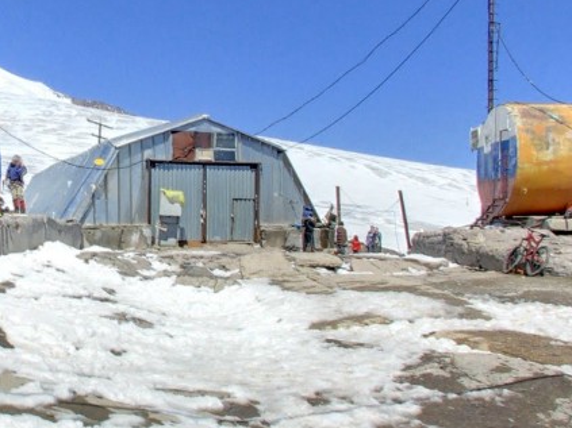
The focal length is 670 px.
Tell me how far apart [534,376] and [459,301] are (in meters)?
3.86

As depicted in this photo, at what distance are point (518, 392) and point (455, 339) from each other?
4.97 feet

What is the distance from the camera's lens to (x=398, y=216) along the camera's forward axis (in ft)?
99.0

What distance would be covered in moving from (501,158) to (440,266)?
432cm

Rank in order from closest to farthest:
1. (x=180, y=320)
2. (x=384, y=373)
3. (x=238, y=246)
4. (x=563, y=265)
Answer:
(x=384, y=373) < (x=180, y=320) < (x=563, y=265) < (x=238, y=246)

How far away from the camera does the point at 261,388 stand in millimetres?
4696

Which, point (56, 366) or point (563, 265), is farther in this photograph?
point (563, 265)

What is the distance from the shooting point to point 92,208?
789 inches

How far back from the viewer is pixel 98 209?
20.2 metres

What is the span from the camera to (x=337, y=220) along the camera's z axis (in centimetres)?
2368

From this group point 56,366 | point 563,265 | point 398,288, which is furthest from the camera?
point 563,265

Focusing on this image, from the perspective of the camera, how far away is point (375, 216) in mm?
29655

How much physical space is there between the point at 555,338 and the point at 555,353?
737 millimetres

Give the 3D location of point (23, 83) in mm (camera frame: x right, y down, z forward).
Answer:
(-22292, -11118, 55245)

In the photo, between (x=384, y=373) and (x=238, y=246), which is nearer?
(x=384, y=373)

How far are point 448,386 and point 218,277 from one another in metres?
7.51

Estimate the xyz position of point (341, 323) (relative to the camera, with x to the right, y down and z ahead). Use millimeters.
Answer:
(565, 1173, 7181)

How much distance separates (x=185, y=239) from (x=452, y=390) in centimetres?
1665

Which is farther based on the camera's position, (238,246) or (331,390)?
(238,246)

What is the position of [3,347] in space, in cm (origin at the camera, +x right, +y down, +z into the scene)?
(-201, 95, 450)

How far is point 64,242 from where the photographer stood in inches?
515

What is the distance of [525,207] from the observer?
59.8ft

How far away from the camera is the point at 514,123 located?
18.2 meters
